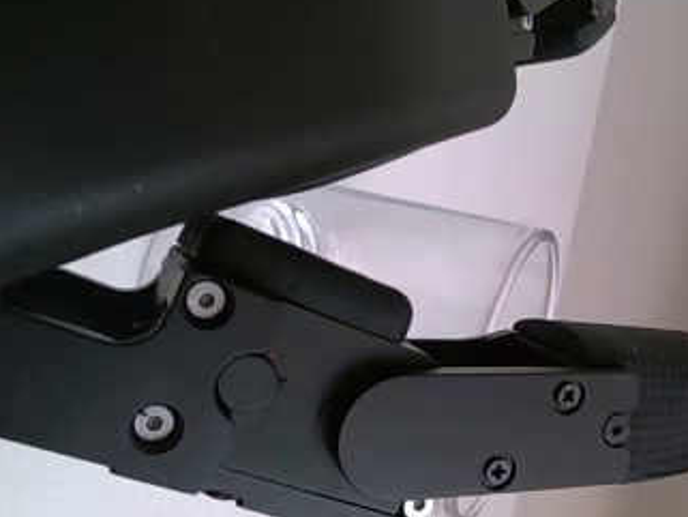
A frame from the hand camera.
The 3D distance between the spot at pixel <650, 507> and the spot at pixel <607, 63> comes to 30.9 cm.
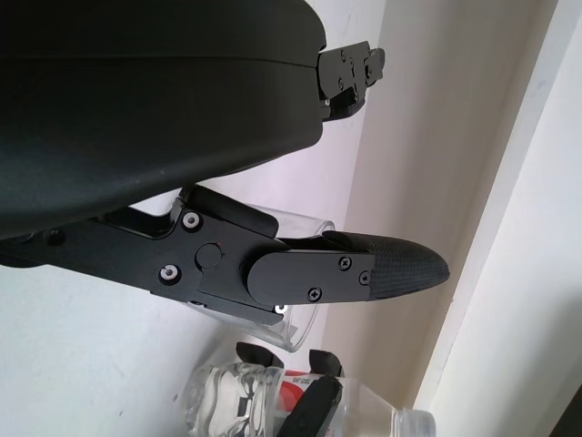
The 3D distance between the spot at pixel <256, 405> and the spot at pixel <359, 117> comes to 41.9 cm.
